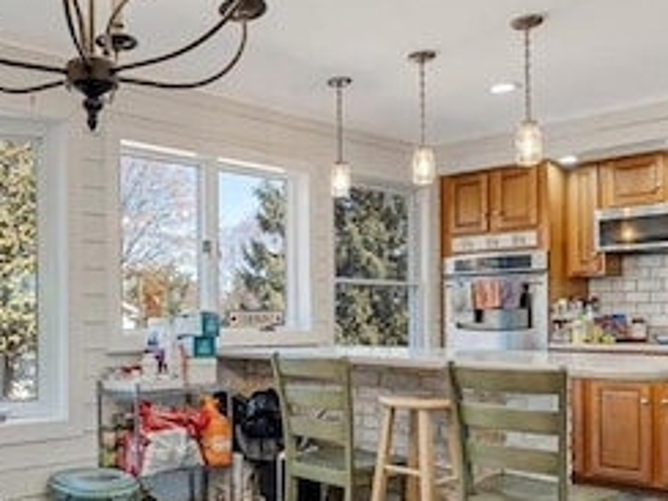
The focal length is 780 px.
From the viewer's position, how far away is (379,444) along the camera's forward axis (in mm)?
3543

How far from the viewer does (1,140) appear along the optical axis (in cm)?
369

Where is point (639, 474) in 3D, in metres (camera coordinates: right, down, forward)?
(1.83, 1.40, 5.07)

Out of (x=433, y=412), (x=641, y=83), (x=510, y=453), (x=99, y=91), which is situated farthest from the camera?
(x=641, y=83)

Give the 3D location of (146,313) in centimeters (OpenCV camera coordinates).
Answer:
(-104, 35, 415)

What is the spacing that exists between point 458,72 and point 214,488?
261 cm

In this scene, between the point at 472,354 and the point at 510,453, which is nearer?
the point at 510,453

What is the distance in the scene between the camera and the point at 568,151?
5.54 meters

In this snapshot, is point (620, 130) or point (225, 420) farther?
point (620, 130)

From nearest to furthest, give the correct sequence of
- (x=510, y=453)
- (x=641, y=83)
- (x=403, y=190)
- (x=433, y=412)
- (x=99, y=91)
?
(x=99, y=91)
(x=510, y=453)
(x=433, y=412)
(x=641, y=83)
(x=403, y=190)

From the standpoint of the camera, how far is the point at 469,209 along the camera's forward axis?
6.06 meters

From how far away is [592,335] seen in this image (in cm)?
571

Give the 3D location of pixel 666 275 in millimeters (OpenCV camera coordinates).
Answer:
(2177, 199, 5731)

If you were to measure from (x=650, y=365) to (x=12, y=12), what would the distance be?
2940 mm

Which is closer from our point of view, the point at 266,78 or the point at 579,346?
the point at 266,78

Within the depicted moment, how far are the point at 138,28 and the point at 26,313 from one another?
1463 mm

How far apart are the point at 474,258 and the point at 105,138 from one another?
304cm

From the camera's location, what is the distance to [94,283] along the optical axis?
149 inches

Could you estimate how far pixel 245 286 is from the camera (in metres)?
4.85

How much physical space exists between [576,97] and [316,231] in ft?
5.66

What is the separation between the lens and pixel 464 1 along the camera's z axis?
3.55 m

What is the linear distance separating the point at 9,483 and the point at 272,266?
7.33ft

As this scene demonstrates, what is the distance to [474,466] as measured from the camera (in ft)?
10.4
